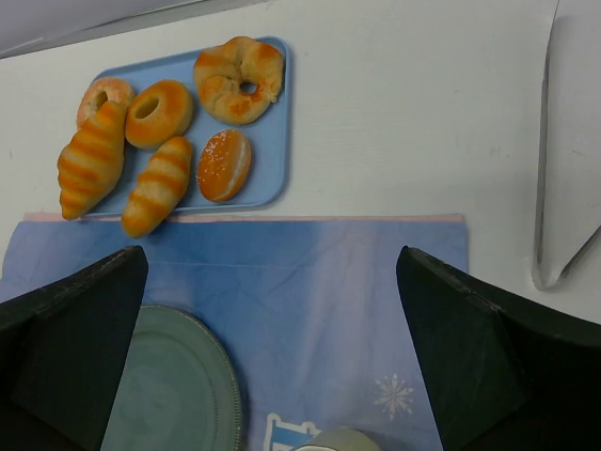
(1) Does the bread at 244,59 come in narrower than 20 cm?
Solution: yes
(2) As seen in the frame, should the blue tray at 268,133 be carried up or down to reach the bread?
Solution: up
(3) From the bread at 244,59, in which camera directions and by how much does the green plate at 178,401 lie? Left/right, up/down, forward/back please.
Solution: left by 6 cm, down by 36 cm, back by 8 cm
